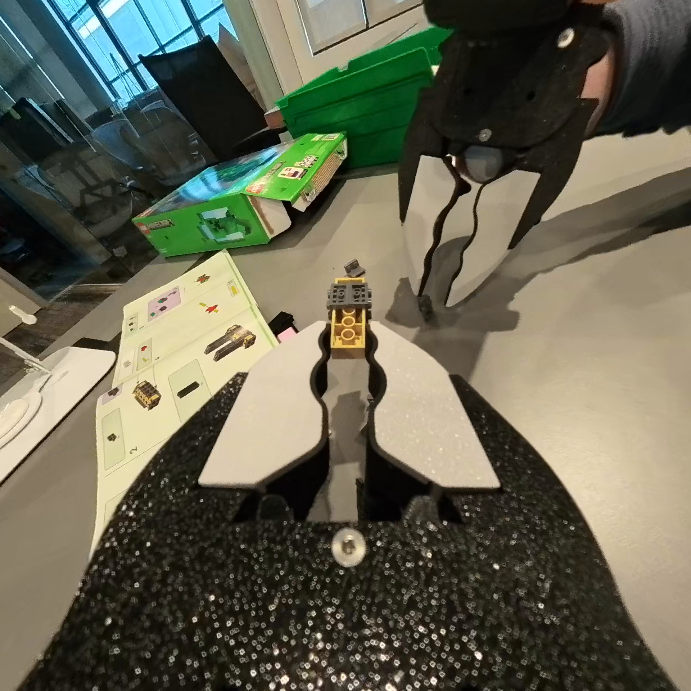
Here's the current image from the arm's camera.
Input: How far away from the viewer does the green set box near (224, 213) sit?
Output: From where the picture was taken, the green set box near (224, 213) is about 416 millimetres away.
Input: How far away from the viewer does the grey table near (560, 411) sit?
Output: From where the picture was taken, the grey table near (560, 411) is about 162 millimetres away.
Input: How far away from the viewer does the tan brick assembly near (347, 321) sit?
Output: From where the picture was taken, the tan brick assembly near (347, 321) is about 141 millimetres away.
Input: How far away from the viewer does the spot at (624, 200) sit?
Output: From where the picture was taken, the spot at (624, 200) is about 257 millimetres away.
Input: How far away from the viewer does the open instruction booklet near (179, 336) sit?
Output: From where the picture was taken, the open instruction booklet near (179, 336) is about 340 millimetres away.
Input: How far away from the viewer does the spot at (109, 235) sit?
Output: From where the picture was taken, the spot at (109, 235) is about 3036 millimetres away.
